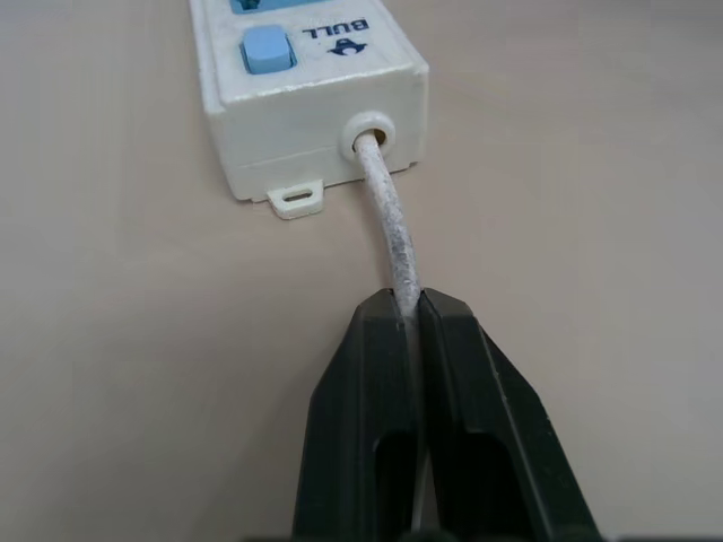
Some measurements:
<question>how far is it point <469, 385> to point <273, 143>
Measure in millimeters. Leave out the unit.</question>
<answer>80</answer>
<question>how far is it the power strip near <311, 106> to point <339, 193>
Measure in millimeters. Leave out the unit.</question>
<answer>27</answer>
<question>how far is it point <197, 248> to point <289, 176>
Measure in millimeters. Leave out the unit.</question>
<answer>32</answer>
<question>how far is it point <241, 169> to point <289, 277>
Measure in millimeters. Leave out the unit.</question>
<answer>32</answer>
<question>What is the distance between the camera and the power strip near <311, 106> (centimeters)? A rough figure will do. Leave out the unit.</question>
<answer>11</answer>
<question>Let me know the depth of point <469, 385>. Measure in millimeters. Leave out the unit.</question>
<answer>66</answer>
